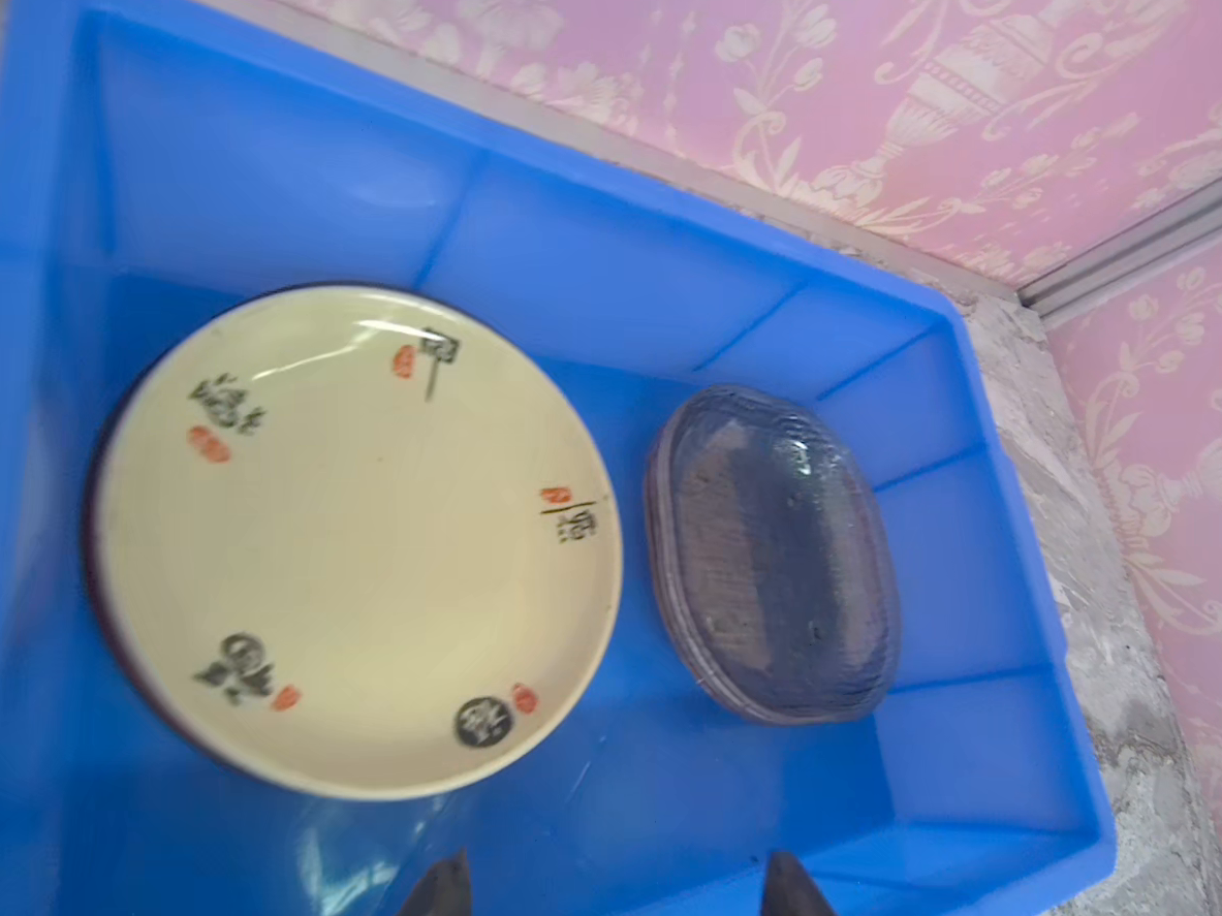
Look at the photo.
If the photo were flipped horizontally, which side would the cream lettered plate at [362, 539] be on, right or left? Right
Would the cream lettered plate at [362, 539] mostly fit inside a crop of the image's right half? No
